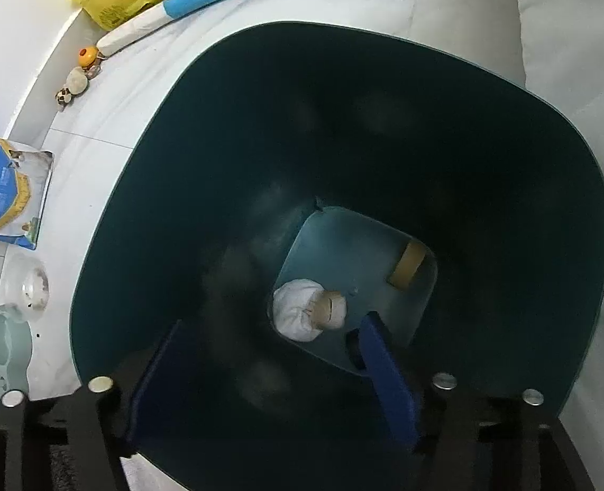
At which pixel can you see the crumpled white tissue, and how far away, in centimetres?
[294, 310], 35.9 centimetres
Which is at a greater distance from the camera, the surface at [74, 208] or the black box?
black box not found
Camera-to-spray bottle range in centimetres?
not found
